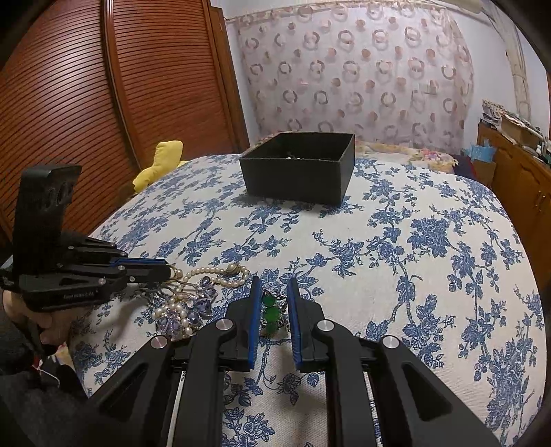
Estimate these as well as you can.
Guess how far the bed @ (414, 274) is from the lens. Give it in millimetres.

149 mm.

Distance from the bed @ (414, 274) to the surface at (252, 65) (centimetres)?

242.5 cm

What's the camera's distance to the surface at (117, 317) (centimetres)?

Its depth is about 15.8 cm.

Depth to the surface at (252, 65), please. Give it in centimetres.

Maybe 173.4 cm.

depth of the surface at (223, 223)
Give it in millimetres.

Its depth is about 253 mm.

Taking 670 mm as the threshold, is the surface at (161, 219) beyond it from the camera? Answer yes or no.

No.

